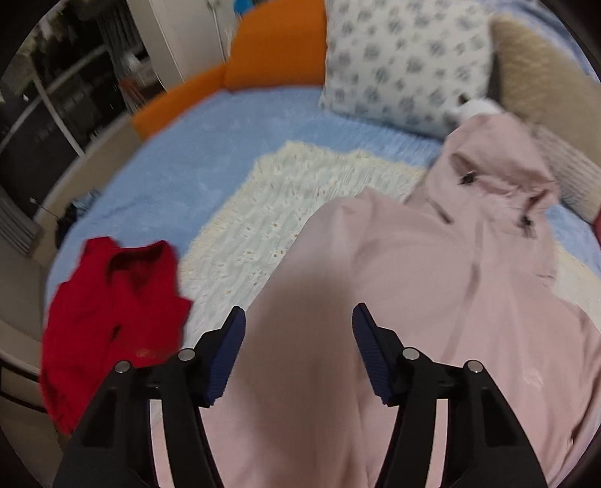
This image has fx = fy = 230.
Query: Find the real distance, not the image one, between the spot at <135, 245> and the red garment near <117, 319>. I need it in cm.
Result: 20.2 centimetres
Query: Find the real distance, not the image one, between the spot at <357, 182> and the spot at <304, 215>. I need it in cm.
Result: 10.3 centimetres
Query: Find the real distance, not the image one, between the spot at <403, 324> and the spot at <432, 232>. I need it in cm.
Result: 11.8 centimetres
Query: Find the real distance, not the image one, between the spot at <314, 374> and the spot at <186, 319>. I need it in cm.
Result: 19.0 centimetres
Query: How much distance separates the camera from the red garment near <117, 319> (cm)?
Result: 22.7 centimetres
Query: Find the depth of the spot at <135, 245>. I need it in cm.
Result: 37.9 centimetres
